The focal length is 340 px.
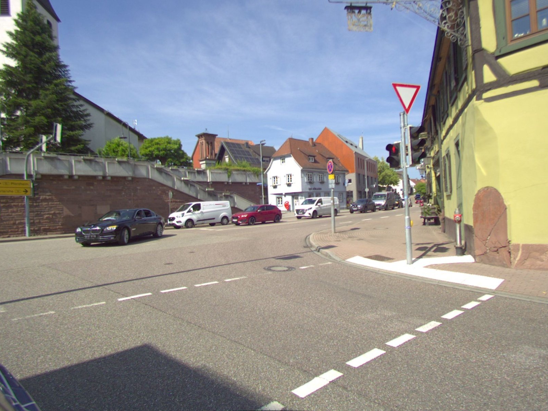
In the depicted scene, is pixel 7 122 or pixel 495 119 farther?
pixel 7 122

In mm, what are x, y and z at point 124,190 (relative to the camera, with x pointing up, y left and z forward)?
(1107, 11753, 26773)

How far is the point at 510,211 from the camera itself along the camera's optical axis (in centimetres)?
703

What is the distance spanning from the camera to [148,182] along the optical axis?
1109 inches

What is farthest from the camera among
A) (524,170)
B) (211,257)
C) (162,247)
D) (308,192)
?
(308,192)

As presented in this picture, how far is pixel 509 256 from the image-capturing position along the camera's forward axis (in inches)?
281

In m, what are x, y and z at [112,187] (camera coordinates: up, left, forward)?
(1.35, 12.39, 26.09)

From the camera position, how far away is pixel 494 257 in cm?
749

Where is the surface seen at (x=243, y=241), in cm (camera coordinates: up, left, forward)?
(-153, 134, 1494)

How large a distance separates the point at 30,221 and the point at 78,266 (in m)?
16.9

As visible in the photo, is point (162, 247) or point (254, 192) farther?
point (254, 192)

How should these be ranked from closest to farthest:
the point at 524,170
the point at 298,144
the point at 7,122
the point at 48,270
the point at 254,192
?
the point at 524,170 < the point at 48,270 < the point at 7,122 < the point at 254,192 < the point at 298,144

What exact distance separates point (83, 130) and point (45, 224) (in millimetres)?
12002

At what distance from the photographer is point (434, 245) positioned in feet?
36.1

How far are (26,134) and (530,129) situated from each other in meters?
31.7

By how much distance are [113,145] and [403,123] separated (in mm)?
39314

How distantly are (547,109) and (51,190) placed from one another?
26.4 m

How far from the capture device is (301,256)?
1055 cm

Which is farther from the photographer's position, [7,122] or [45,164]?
[7,122]

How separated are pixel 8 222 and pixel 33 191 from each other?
2.29 meters

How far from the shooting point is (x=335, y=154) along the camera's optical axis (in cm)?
6018

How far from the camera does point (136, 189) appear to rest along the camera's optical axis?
27.5 meters

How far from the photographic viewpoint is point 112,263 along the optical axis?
958 centimetres
